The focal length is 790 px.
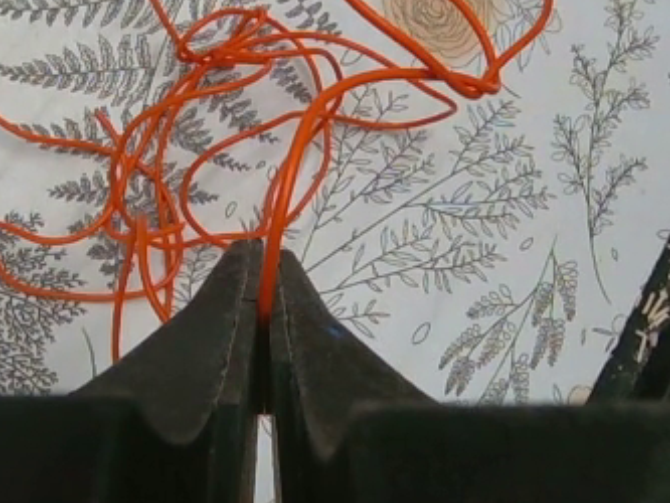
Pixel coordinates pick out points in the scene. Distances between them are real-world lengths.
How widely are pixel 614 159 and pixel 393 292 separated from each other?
9.4 cm

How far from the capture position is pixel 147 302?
0.226 meters

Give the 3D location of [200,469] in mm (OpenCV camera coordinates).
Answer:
(-8, 12, 46)

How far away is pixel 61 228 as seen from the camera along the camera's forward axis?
0.218 meters

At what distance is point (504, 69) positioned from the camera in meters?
0.264

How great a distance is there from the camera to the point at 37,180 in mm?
216

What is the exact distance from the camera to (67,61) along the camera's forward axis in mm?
219

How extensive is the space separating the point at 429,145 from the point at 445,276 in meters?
0.042

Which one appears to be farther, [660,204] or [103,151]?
[660,204]

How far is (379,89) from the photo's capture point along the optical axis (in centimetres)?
25.0

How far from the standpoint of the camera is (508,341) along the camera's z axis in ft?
0.863

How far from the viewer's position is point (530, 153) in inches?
10.50

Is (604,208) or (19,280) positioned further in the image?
(604,208)

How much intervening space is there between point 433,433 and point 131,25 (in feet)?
0.702

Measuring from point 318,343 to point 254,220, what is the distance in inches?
5.64

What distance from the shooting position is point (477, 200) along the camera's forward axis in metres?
0.260

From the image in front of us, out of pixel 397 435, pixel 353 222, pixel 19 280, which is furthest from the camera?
pixel 353 222

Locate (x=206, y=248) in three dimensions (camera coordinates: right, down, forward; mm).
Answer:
(-38, -1, 232)

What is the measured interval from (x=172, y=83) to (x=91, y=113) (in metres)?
0.025

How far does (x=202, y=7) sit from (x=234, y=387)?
0.175 m

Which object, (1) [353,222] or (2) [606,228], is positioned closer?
(1) [353,222]

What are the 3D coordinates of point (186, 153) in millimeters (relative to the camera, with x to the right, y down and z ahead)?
(-44, -29, 230)

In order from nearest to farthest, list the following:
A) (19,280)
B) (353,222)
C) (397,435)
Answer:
(397,435) → (19,280) → (353,222)
